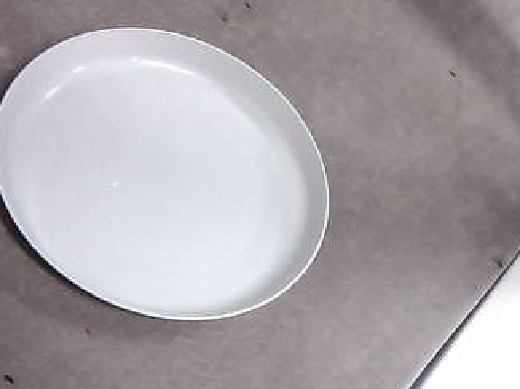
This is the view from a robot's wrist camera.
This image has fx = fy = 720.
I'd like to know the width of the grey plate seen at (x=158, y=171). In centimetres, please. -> 18.7 centimetres
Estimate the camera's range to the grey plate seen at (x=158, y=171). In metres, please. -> 0.417 metres
